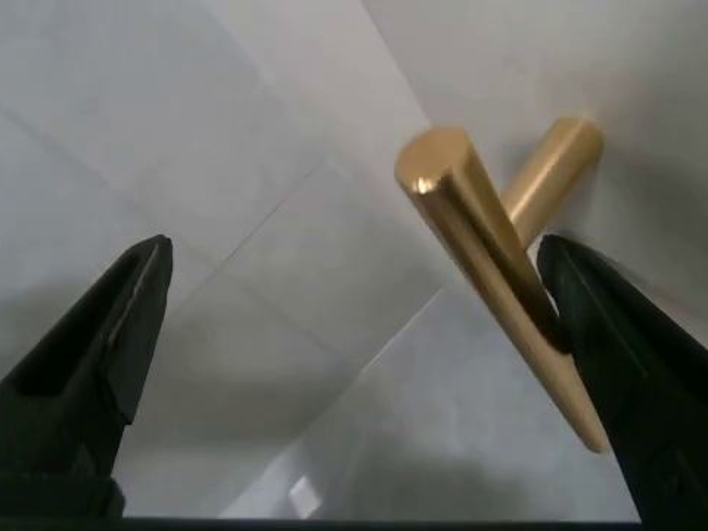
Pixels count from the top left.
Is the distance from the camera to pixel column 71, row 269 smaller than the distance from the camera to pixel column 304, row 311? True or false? True
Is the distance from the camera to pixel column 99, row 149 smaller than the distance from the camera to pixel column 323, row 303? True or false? True
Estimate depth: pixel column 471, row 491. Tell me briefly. 706 millimetres.
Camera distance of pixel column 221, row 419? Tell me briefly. 783 millimetres.
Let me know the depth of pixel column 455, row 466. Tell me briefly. The depth is 736 millimetres.
